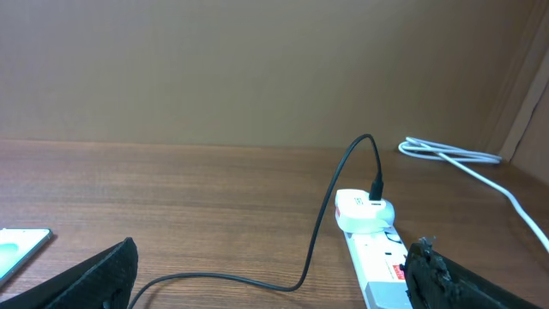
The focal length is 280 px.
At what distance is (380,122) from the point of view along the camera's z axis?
0.628 m

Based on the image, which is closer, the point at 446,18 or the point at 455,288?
the point at 455,288

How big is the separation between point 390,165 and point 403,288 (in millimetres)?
349

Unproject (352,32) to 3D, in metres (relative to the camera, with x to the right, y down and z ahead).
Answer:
(0.158, -0.238, 0.544)

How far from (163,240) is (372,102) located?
0.492 metres

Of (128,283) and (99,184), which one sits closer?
(128,283)

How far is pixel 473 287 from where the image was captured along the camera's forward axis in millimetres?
65

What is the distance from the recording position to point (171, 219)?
1.302ft

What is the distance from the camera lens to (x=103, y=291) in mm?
76

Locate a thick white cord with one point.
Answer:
(455, 155)

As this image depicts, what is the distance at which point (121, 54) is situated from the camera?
55.5 centimetres

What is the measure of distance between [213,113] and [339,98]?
10.89 inches

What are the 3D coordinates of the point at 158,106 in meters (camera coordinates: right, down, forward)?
(-0.246, -0.102, 0.602)

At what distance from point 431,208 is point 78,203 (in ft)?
1.826

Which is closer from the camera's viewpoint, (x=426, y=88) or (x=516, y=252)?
(x=516, y=252)

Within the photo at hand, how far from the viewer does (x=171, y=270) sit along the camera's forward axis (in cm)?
31.5

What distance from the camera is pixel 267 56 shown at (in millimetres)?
561

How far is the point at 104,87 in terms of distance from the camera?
583 millimetres
